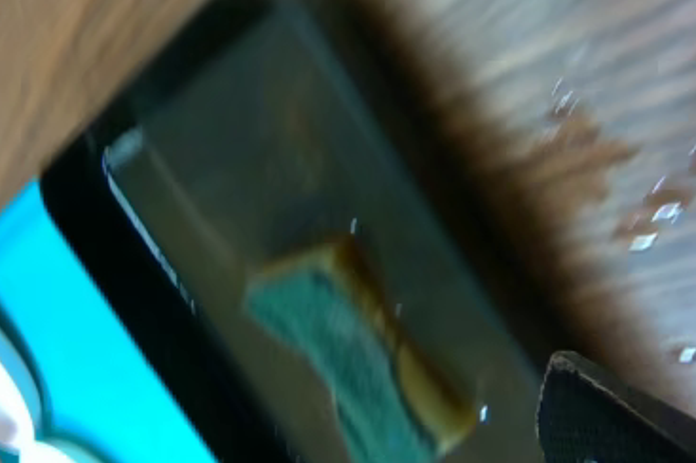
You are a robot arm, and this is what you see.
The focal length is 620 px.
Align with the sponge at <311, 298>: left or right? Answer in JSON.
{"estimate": "right"}
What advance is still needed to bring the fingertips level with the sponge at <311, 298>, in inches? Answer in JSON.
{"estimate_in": 4.7}
